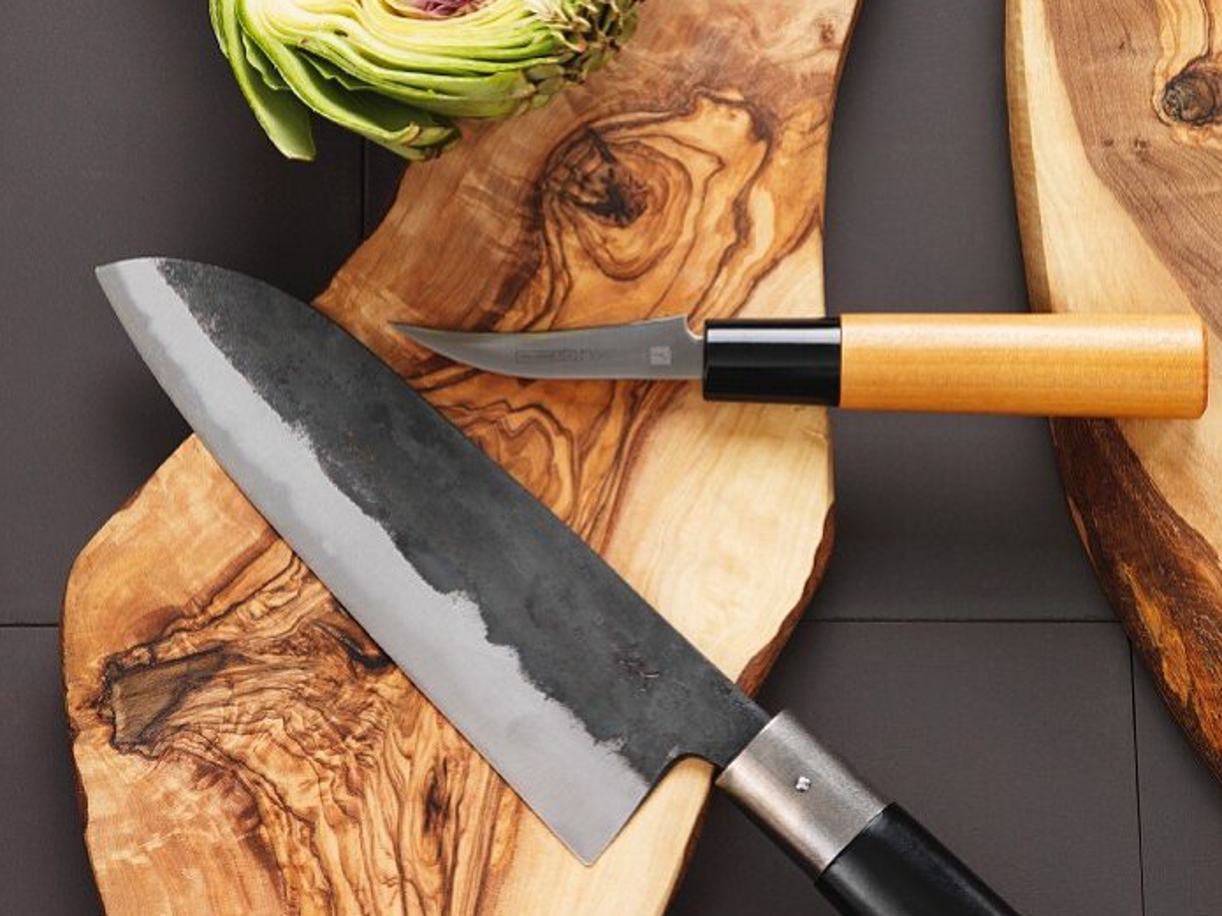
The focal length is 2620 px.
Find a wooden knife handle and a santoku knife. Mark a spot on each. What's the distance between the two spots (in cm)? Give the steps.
Wooden knife handle: at (966, 363), depth ≈ 55.6 cm
Santoku knife: at (625, 695), depth ≈ 55.7 cm
Difference across the image ≈ 10.1 cm
Depth difference = 55.7 - 55.6 = 0.1 cm
Total distance = √(difference across the image² + depth difference²) = √(10.1² + 0.1²) = 10.1 cm
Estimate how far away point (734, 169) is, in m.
0.591
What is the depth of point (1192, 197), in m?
0.585
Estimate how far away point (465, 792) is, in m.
0.563
